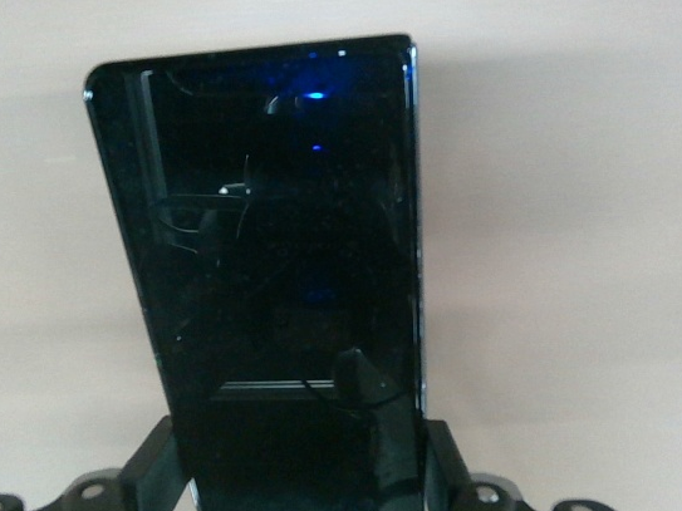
At which pixel can you see the black phone, and how far away, in cm? (Use "NOT_FOUND" if it's out of view.) -> [269, 246], 11 centimetres
